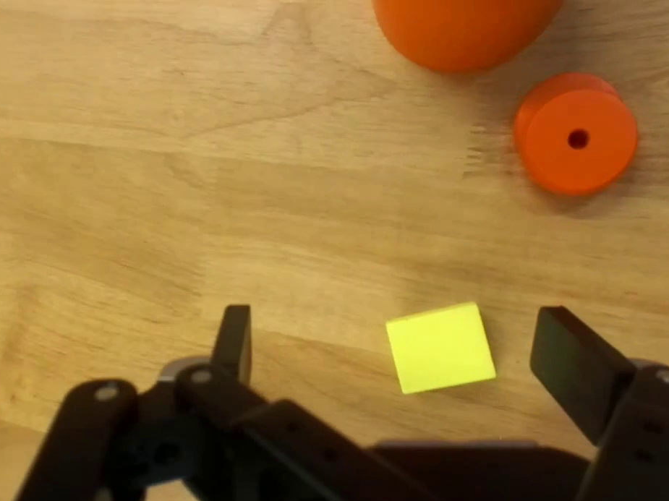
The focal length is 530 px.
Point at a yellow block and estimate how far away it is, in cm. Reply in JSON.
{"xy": [439, 344], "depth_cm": 19.2}
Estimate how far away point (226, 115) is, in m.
0.25
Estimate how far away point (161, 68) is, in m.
0.26
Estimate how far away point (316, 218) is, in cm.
23.4
